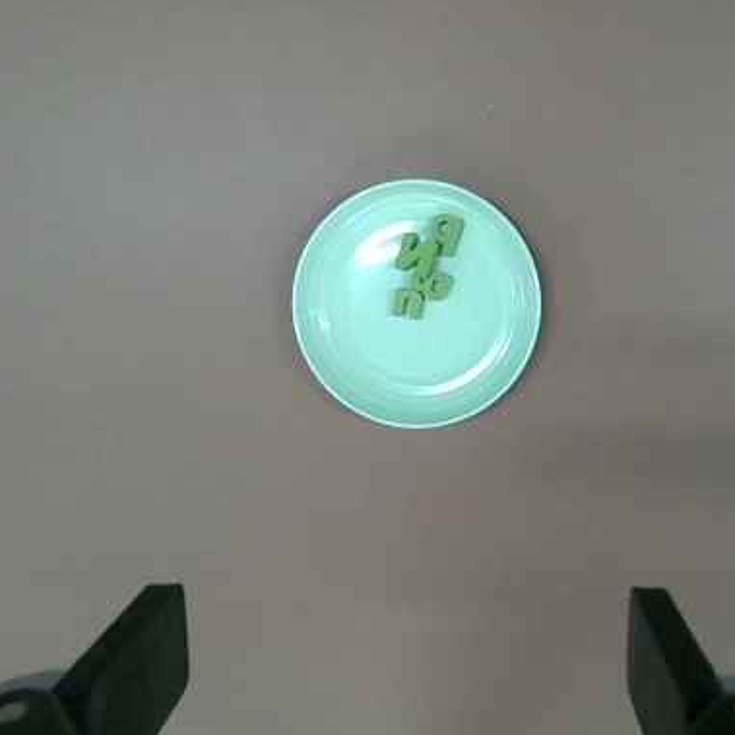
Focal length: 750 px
Estimate the camera's range to the green plate. Answer: The camera depth at the green plate is 63.1 cm.
how wide the green plate is? Answer: Width-wise, the green plate comes in at 19.8 cm.
